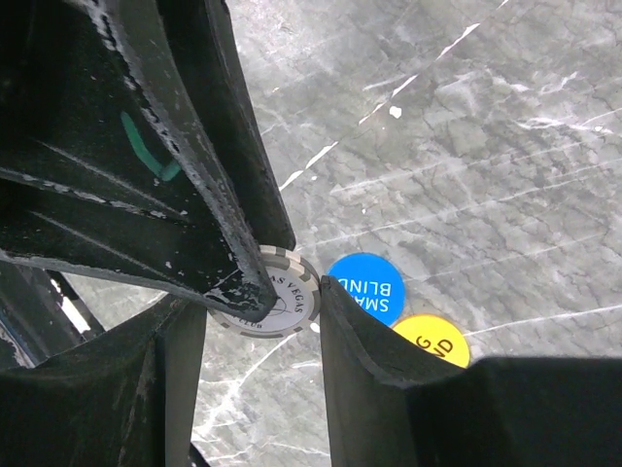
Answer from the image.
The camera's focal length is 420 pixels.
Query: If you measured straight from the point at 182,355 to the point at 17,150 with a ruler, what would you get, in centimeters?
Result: ~6 centimeters
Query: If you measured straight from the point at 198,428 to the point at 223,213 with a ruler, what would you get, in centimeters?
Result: ~26 centimeters
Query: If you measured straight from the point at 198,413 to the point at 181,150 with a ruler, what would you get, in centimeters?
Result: ~27 centimeters
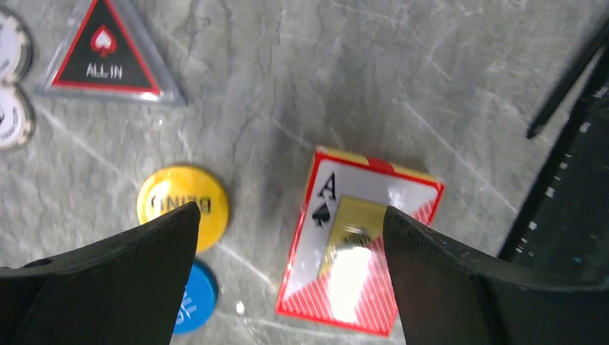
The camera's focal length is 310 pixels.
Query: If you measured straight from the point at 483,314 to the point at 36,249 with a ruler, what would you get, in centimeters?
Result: ~22 centimeters
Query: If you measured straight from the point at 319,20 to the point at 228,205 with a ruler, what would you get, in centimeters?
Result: ~11 centimeters
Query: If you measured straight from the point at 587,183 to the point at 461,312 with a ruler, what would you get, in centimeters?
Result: ~16 centimeters
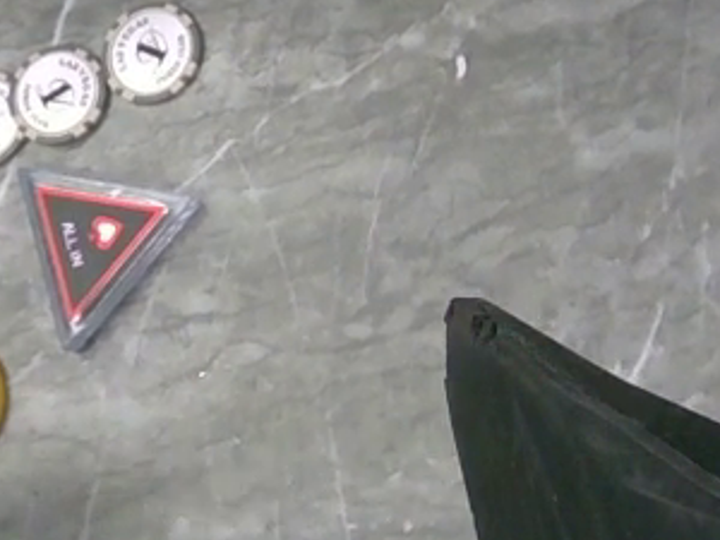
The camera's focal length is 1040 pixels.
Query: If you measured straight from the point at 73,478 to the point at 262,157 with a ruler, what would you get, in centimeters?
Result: ~13 centimeters
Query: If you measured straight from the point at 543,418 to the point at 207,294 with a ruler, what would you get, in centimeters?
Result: ~26 centimeters
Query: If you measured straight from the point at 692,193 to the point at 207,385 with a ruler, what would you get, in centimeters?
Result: ~17 centimeters
